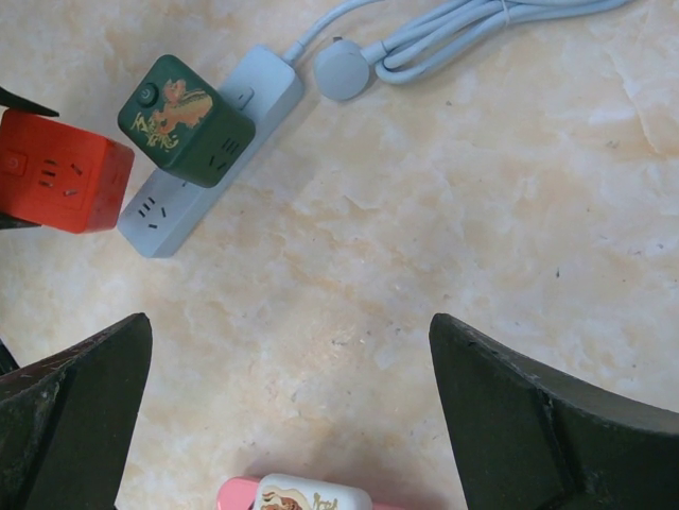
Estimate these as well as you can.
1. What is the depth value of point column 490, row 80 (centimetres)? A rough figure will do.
31 centimetres.
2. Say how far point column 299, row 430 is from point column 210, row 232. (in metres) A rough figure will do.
0.16 metres.
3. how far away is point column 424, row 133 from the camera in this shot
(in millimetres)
316 millimetres.
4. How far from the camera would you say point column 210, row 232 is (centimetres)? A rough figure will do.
35 centimetres.
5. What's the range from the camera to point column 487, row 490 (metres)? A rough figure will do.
0.11 metres.
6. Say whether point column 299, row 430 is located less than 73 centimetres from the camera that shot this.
Yes.
